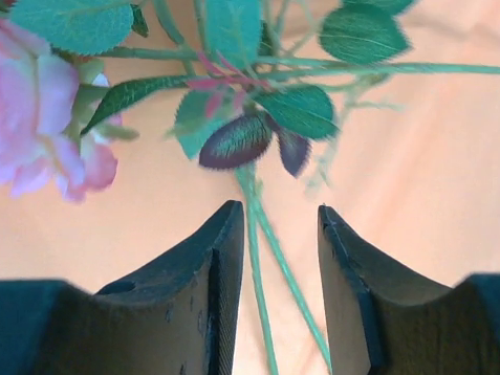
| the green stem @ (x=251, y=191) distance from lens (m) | 0.23 |
